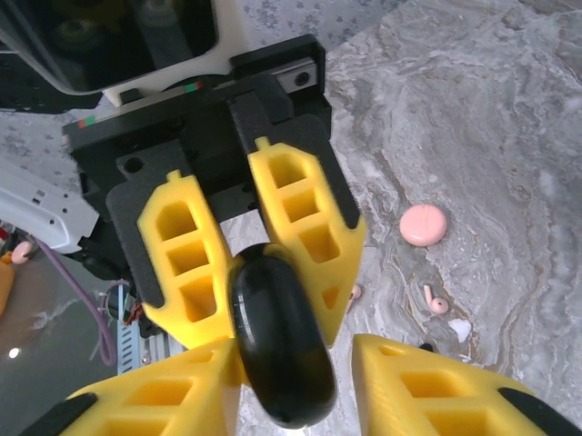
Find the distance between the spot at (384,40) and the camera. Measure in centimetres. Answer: 60.4 centimetres
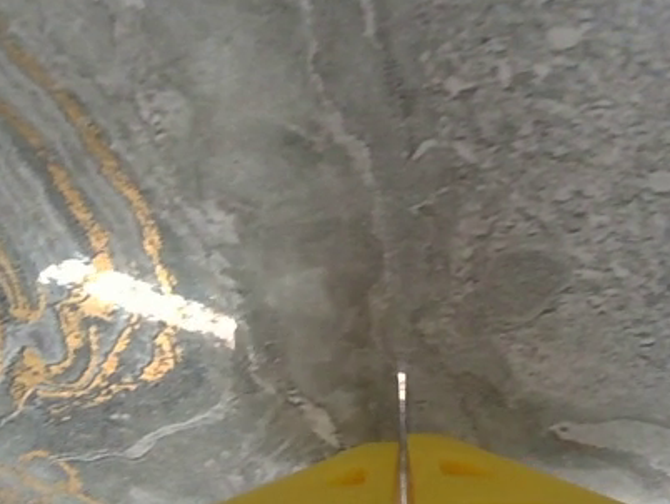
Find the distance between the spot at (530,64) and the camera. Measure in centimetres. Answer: 7.4 centimetres
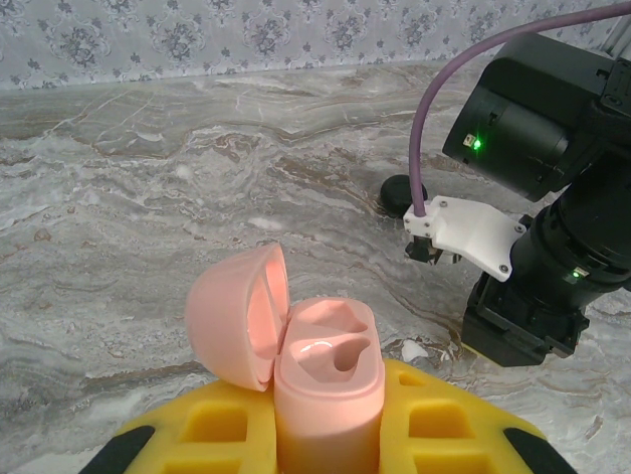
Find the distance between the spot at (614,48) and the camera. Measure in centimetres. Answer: 72.5 centimetres
